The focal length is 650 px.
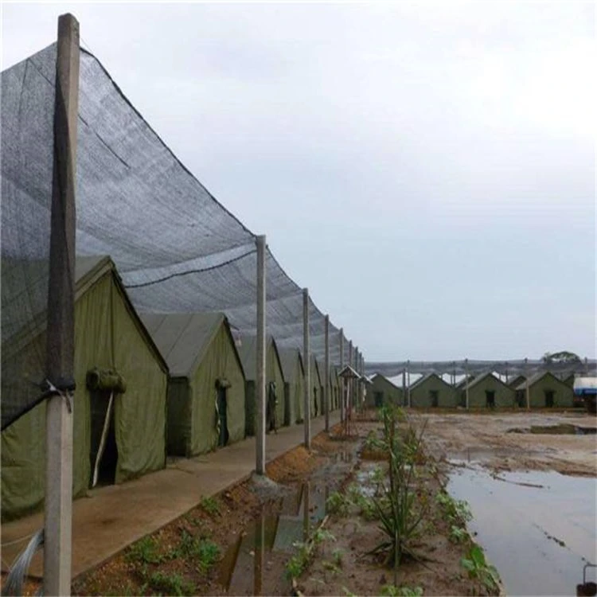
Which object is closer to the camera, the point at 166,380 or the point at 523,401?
the point at 166,380

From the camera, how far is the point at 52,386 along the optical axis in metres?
3.12

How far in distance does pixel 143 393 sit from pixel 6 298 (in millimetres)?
6562

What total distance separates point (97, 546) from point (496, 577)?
129 inches

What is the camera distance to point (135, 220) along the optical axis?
6.11 meters

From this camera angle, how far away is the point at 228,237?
305 inches

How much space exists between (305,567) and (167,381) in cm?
577

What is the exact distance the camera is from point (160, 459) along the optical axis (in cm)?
1021

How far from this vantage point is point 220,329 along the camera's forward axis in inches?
535

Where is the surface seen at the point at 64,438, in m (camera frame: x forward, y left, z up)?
(3.10, 1.12, -0.66)

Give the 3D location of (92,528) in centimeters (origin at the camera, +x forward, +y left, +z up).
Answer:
(619, 195, -218)

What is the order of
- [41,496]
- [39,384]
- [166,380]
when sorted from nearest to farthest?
[39,384]
[41,496]
[166,380]

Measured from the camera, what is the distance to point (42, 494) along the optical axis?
21.4 feet

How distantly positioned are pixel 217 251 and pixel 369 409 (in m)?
39.4

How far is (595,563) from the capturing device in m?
6.33

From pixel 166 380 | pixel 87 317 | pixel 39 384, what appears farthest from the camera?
pixel 166 380

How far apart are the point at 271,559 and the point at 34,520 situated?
2288 mm

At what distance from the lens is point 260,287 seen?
9.37 meters

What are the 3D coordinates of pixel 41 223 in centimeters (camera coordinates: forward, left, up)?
(329, 129, 38)

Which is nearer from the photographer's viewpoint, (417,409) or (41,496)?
(41,496)

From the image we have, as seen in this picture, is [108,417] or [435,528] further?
[108,417]

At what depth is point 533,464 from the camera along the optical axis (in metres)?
13.8

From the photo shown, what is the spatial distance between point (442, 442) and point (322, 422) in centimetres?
902
